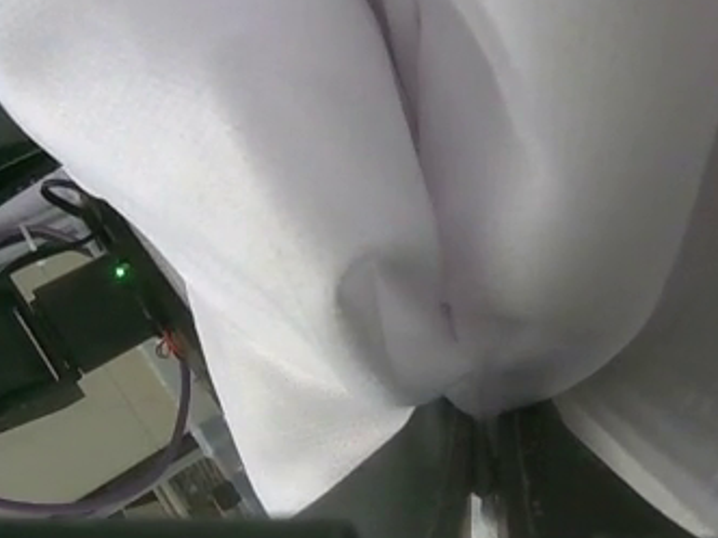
The distance from the camera to the surface at x=271, y=16 comes out to 4 inches.
The surface at x=321, y=424 appears at a camera distance of 6 inches.
The surface at x=610, y=197 is at a depth of 4 inches.
